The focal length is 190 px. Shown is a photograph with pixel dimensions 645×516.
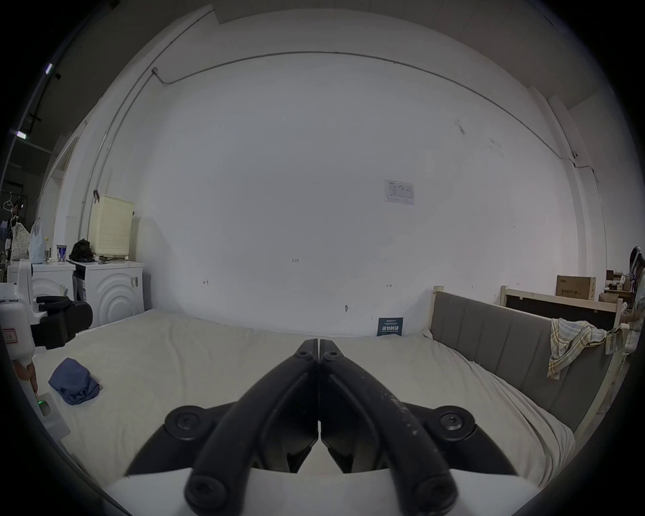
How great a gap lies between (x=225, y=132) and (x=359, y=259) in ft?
4.705

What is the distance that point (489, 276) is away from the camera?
1.182 meters

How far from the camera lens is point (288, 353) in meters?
0.833

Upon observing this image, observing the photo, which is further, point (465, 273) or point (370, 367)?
point (465, 273)

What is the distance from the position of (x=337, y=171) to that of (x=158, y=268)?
1583mm

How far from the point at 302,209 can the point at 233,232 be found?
0.487 m

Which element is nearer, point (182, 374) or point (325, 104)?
point (182, 374)

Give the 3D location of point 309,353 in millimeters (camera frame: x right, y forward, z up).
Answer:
(-7, 91, -49)

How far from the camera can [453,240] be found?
1188mm

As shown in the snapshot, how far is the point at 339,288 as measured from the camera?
1178mm

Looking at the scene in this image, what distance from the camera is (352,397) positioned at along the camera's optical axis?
5.9cm

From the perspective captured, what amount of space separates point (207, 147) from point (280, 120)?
0.623 metres

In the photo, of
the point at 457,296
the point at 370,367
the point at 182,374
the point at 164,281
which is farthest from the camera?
the point at 164,281

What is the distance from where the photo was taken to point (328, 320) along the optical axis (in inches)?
46.08

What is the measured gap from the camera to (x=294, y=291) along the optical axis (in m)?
1.174

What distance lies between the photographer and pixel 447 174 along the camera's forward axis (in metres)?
1.195

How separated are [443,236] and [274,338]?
4.293ft

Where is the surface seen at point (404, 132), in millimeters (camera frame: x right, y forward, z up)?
(640, 1196, 993)

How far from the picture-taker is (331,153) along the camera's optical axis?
1.191 meters

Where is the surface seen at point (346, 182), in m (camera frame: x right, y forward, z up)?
(0.159, 1.191, 0.500)

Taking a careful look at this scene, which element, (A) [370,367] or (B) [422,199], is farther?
(B) [422,199]

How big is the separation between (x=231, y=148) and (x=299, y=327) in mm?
1386

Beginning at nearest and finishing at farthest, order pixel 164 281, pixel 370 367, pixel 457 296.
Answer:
1. pixel 370 367
2. pixel 457 296
3. pixel 164 281
